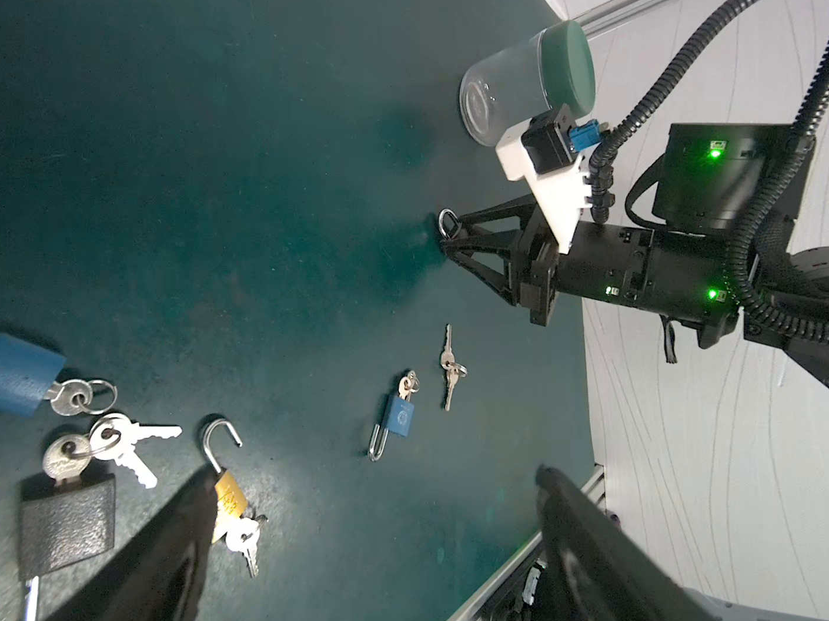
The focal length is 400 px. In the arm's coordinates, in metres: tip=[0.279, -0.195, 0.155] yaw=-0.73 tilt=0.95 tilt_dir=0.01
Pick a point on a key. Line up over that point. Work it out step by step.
Key: at (243, 535)
Where the gripper would land: (154, 405)
Offset right in the image ≈ 0.046 m
Offset up in the image ≈ -0.071 m
Image right, in the arm's axes = (cos(yaw), sin(yaw)) = (cos(-0.73), sin(-0.73)) = (0.745, -0.667)
Image up, in the arm's axes = (-sin(yaw), cos(yaw)) = (0.667, 0.745)
Move = offset right * image right + offset up * image up = 0.046 * (0.745, -0.667) + (-0.071) * (0.667, 0.745) = (-0.013, -0.084) m
New position = tip + move = (0.279, -0.195) + (-0.013, -0.084) = (0.266, -0.279) m
Distance to move = sqrt((-0.013)^2 + (-0.084)^2) = 0.085 m
Lined up before the move (within 0.02 m)? 0.085 >= 0.02, so no
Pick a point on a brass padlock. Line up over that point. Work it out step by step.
Brass padlock: at (231, 498)
Where the gripper would land: (154, 405)
Offset right in the image ≈ 0.036 m
Offset up in the image ≈ -0.049 m
Image right, in the arm's axes = (cos(yaw), sin(yaw)) = (cos(-0.73), sin(-0.73)) = (0.745, -0.667)
Image up, in the arm's axes = (-sin(yaw), cos(yaw)) = (0.667, 0.745)
Move = offset right * image right + offset up * image up = 0.036 * (0.745, -0.667) + (-0.049) * (0.667, 0.745) = (-0.006, -0.061) m
New position = tip + move = (0.279, -0.195) + (-0.006, -0.061) = (0.273, -0.256) m
Distance to move = sqrt((-0.006)^2 + (-0.061)^2) = 0.061 m
Lined up before the move (within 0.02 m)? 0.061 >= 0.02, so no
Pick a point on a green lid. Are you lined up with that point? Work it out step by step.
Green lid: at (564, 47)
Where the gripper would land: (154, 405)
Offset right in the image ≈ 0.273 m
Offset up in the image ≈ 0.255 m
Image right, in the arm's axes = (cos(yaw), sin(yaw)) = (cos(-0.73), sin(-0.73)) = (0.745, -0.667)
Image up, in the arm's axes = (-sin(yaw), cos(yaw)) = (0.667, 0.745)
Move = offset right * image right + offset up * image up = 0.273 * (0.745, -0.667) + 0.255 * (0.667, 0.745) = (0.373, 0.008) m
New position = tip + move = (0.279, -0.195) + (0.373, 0.008) = (0.652, -0.187) m
Distance to move = sqrt(0.373^2 + 0.008^2) = 0.373 m
Lined up (within 0.02 m)? 0.373 >= 0.02, so no
